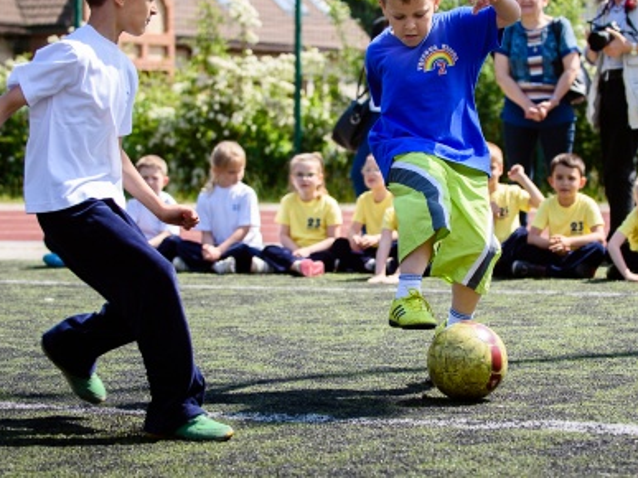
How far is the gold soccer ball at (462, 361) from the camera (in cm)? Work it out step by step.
Endpoints: (426, 361), (507, 361)
Actual span ~ 29.3 cm
Span in pixels = 507 - 426 = 81 px
Focal length ~ 1380 px
Distance = focal length * actual span / span in pixels = 1380 * 29.3 / 81 = 499.2 cm
